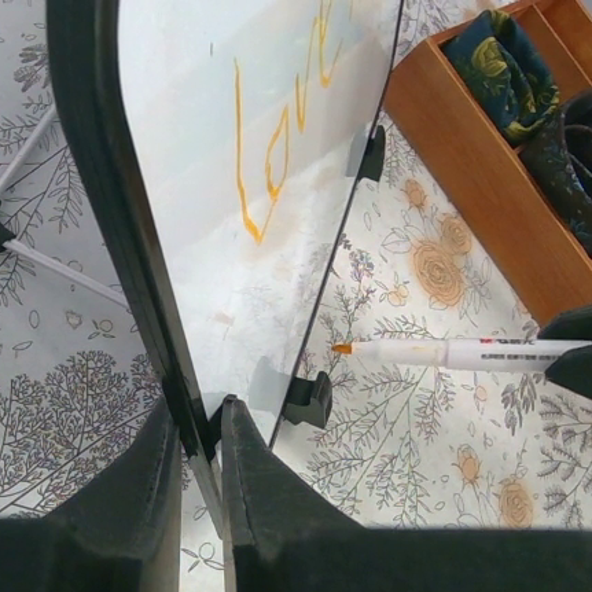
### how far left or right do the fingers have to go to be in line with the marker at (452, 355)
Around 7.6 centimetres right.

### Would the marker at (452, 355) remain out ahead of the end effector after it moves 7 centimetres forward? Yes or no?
No

